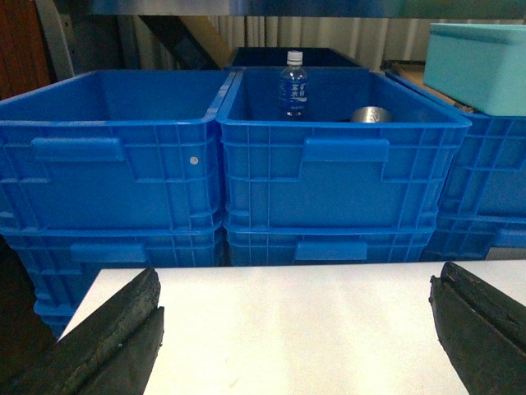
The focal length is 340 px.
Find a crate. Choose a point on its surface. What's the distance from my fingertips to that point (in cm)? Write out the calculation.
Where the fingertips would meet: pixel (299, 281), depth: about 10.0 cm
Crate: pixel (318, 172), depth: about 43.3 cm
Ahead = object depth - fingertip depth = 43.3 - 10.0 = 33.3 cm
Right of the fingertips: about 5.3 cm
Down from the fingertips: about -6.7 cm
Total distance = sqrt(ahead^2 + right^2 + down^2) = sqrt(33.3^2 + 5.3^2 + (-6.7)^2) = 34.4 cm
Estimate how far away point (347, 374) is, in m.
0.35
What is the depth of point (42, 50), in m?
0.71
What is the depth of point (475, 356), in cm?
8.2
